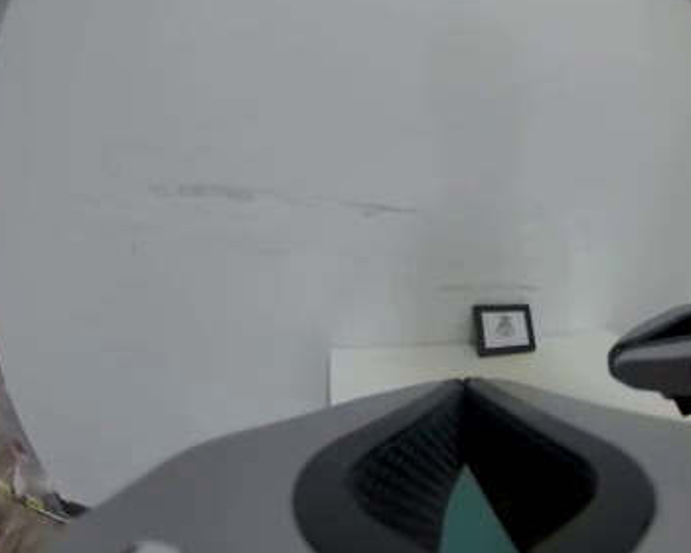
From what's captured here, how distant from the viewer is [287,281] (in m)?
0.585

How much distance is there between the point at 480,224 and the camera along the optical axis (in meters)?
0.567

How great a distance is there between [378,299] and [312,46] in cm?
49.6

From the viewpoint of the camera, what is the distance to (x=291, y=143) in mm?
519

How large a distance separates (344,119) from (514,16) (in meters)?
0.458

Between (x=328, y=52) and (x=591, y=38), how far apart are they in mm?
672

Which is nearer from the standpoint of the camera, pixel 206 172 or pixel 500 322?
pixel 206 172

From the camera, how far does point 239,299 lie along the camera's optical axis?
59.1cm

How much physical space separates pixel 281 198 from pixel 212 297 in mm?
228

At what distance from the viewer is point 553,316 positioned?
0.637 meters

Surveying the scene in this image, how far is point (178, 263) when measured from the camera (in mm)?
570

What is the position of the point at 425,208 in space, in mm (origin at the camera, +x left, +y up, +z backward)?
(-151, 133, -556)

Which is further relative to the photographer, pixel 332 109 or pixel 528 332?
pixel 528 332

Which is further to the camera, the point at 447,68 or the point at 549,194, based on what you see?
the point at 549,194

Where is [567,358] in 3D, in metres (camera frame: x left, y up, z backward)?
(-0.490, -0.209, -0.549)

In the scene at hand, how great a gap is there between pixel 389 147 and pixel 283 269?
0.302 meters

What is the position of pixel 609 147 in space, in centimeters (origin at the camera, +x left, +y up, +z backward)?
(-66.0, 33.5, -51.6)

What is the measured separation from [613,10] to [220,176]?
3.565 feet

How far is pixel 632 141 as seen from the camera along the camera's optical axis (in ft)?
1.670

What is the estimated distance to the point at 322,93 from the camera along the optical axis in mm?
495

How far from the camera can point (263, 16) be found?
0.451 metres
